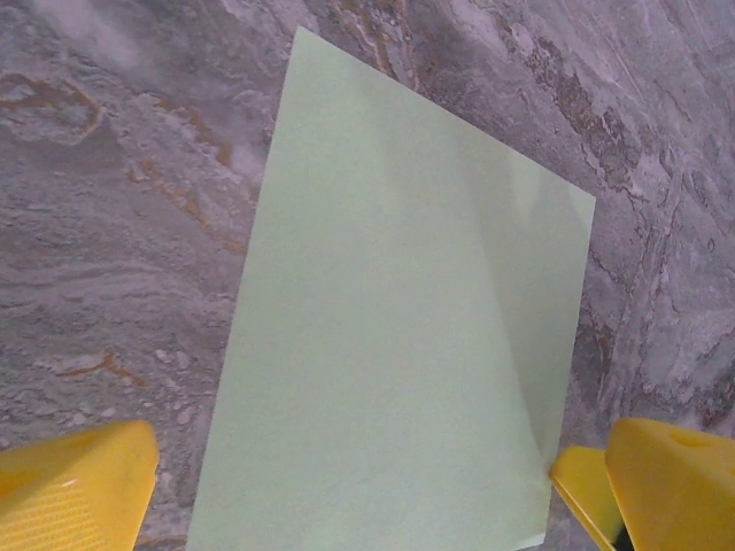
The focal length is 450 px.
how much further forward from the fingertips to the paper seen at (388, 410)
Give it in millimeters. 70 millimeters in the pointing direction.
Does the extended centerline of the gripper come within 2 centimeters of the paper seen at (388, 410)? no
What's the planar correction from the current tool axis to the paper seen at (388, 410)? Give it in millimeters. The gripper should go 4 millimeters to the right and 54 millimeters down.
